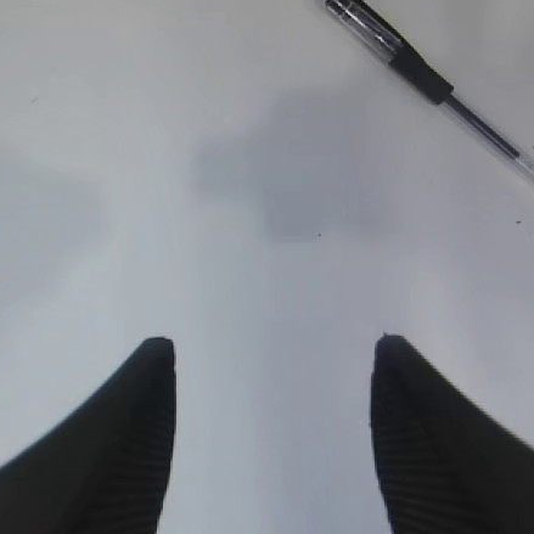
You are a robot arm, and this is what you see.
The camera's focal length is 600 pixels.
| fingertip-to-pen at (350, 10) distance | 0.197 meters |
